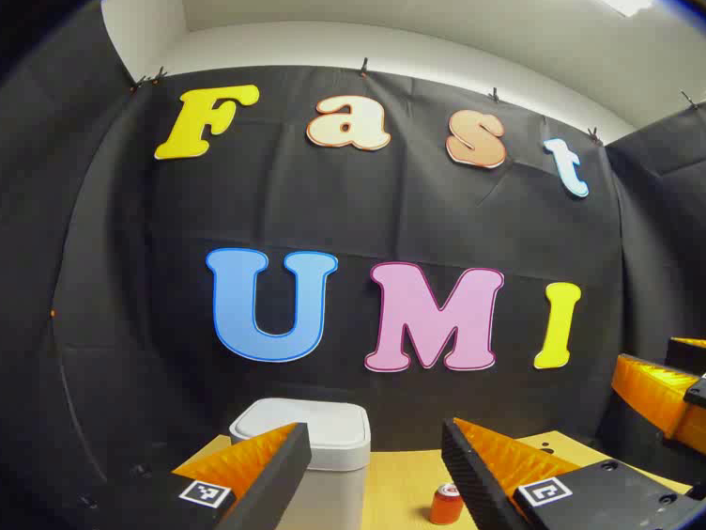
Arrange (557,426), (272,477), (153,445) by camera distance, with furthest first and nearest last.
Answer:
(557,426) → (153,445) → (272,477)

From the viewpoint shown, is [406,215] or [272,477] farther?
[406,215]

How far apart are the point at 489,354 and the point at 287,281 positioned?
1.912ft

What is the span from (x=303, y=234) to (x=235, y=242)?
177mm

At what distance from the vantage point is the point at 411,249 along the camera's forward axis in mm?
747

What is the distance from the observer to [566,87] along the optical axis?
2.941 ft

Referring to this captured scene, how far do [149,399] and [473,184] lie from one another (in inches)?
46.99

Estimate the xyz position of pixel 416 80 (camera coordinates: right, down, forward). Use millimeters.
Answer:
(199, -728, 834)

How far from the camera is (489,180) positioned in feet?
2.568

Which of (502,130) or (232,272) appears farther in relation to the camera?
(502,130)

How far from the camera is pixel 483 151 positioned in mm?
799

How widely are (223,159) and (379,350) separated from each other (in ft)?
2.374

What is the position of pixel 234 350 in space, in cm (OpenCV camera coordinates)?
(-31.1, 24.5, 70.2)

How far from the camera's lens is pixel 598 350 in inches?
28.68

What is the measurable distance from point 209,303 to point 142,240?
31.4 centimetres

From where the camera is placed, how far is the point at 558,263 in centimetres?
75.5

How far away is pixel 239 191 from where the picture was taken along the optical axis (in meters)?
0.729

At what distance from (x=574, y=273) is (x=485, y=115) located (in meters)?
0.660

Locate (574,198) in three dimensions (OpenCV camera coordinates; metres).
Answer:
(0.728, -0.270, 0.782)

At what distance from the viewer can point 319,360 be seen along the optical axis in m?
0.723

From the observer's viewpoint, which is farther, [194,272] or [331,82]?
[331,82]

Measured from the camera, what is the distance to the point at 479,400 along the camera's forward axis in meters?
0.735

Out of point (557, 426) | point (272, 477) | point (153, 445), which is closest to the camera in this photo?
point (272, 477)
